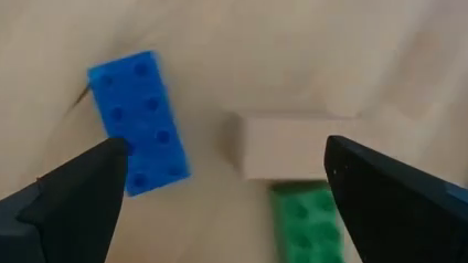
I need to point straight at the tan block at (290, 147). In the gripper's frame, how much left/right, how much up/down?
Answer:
4.1cm to the right, 3.2cm down
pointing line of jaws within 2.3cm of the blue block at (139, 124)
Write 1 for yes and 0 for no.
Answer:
0
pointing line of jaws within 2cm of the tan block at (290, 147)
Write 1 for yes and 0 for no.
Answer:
0
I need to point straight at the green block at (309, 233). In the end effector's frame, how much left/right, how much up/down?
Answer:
5.6cm to the right, 8.3cm down
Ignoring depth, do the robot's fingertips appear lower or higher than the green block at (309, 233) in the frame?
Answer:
higher
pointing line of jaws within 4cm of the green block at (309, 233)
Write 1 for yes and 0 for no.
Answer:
0
